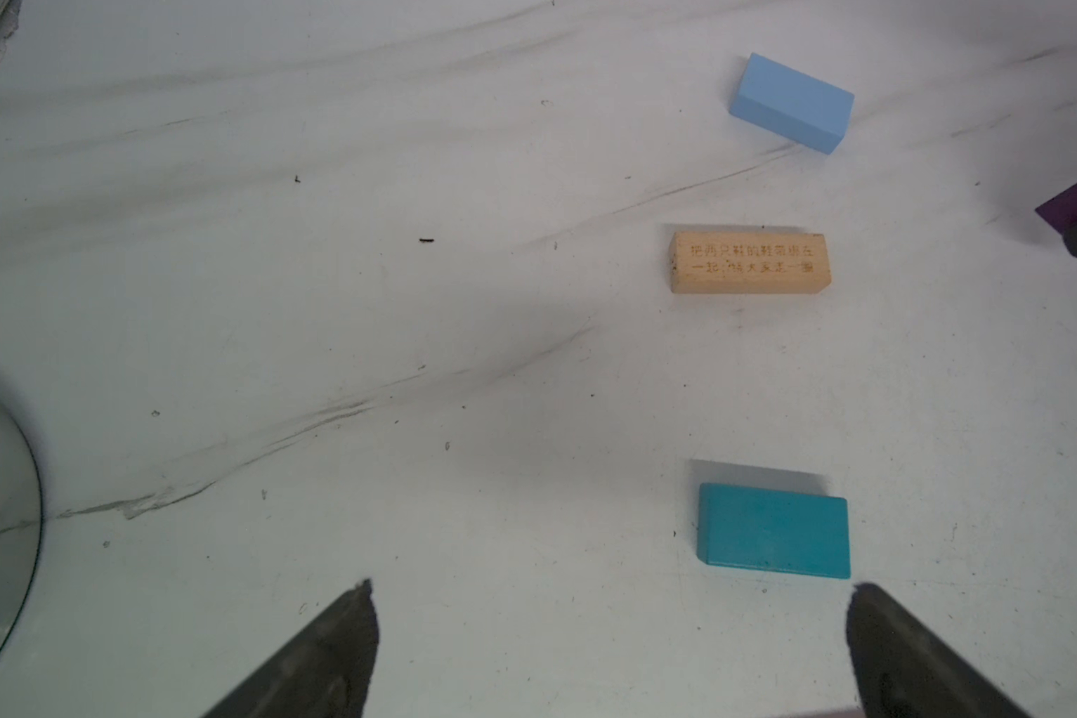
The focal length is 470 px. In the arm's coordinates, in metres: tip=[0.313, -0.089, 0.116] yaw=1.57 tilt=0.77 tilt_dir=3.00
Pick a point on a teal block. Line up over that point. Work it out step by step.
Teal block: at (773, 532)
Where the gripper would land: (555, 546)
Gap right in the image ≈ 0.086 m
Gap up in the image ≈ 0.004 m
Image right, in the arm's axes = (cos(yaw), sin(yaw)) = (cos(1.57), sin(1.57)) = (0.001, 1.000)
Image up, in the arm's axes = (-sin(yaw), cos(yaw)) = (-1.000, 0.001)
Move = gap right × image right + gap up × image up = 0.086 × (0.001, 1.000) + 0.004 × (-1.000, 0.001) = (-0.004, 0.086) m
New position = tip + move = (0.313, -0.089) + (-0.004, 0.086) = (0.309, -0.003) m
Length of the move = √((-0.004)² + 0.086²) = 0.086 m
Lined up already (within 0.02 m)? 0.086 ≥ 0.02, so no
